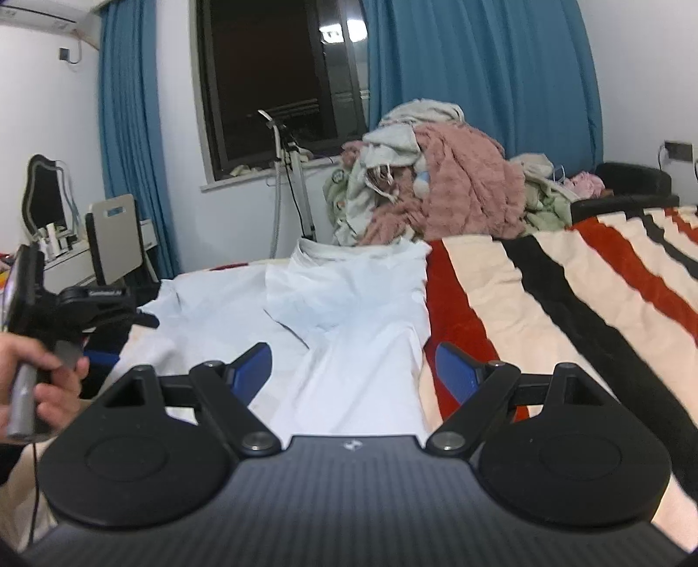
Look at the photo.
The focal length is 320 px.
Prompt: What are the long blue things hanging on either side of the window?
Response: Curtains

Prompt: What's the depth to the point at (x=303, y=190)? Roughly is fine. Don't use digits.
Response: One hundred forty-five centimetres.

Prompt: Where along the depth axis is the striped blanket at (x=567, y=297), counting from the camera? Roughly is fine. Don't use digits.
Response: Forty-three centimetres.

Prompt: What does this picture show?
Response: A black gripper is held over a bed with white clothing laid out on it, in a room with a window, curtains and a big heap of fabrics, while a hand holds another device at the left.

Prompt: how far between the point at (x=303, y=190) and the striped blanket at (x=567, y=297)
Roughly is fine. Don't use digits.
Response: One hundred twenty-four centimetres.

